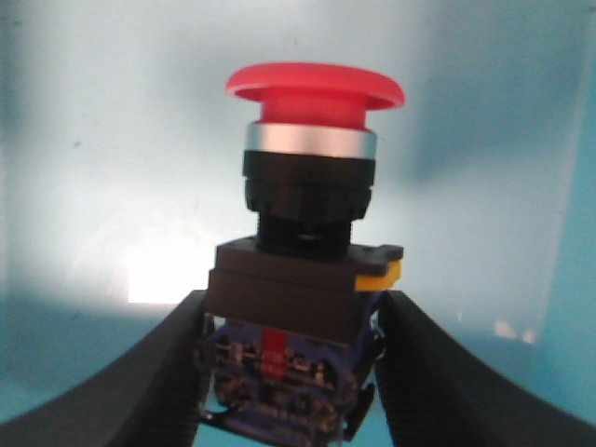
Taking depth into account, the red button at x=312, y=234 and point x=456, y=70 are 11.0 centimetres apart.
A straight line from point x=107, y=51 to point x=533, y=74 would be 15.8 centimetres long.
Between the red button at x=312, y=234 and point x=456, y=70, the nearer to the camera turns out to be the red button at x=312, y=234.
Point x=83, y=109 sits 17.4 centimetres from the camera.
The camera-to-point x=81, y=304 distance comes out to 19.0 centimetres.
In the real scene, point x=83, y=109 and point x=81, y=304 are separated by 7.9 centimetres, point to point.
